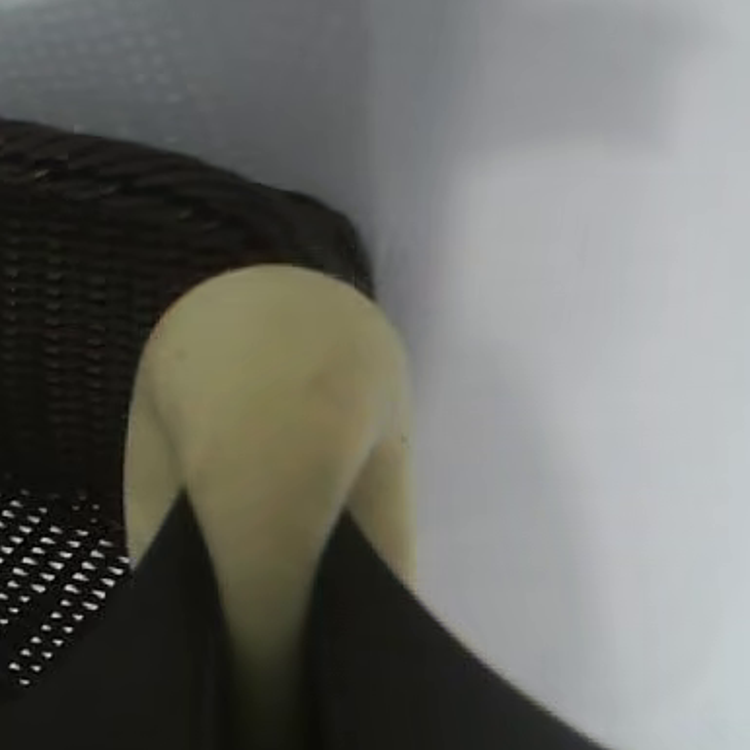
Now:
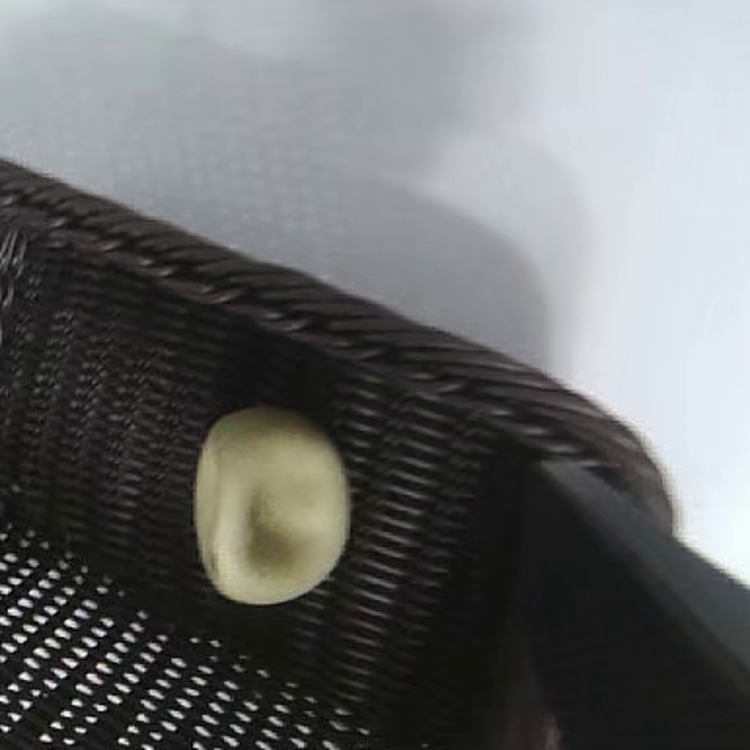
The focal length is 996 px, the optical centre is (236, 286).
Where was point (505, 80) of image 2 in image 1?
out of view
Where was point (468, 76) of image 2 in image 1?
out of view
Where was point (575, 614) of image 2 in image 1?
on the gripper
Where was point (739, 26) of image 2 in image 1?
out of view
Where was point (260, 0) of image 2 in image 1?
out of view
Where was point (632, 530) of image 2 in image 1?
on the gripper
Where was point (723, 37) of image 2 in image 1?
out of view
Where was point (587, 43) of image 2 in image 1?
out of view
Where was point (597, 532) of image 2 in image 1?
on the gripper
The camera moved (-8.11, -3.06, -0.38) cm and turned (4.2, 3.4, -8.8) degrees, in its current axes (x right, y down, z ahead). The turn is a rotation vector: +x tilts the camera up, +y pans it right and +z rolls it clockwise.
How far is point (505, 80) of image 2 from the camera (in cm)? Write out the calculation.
Same point in image 1: out of view, so can't triangulate
Depth ≈ 33.1 cm
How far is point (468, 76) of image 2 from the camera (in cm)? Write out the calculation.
Same point in image 1: out of view, so can't triangulate
Depth ≈ 33.6 cm
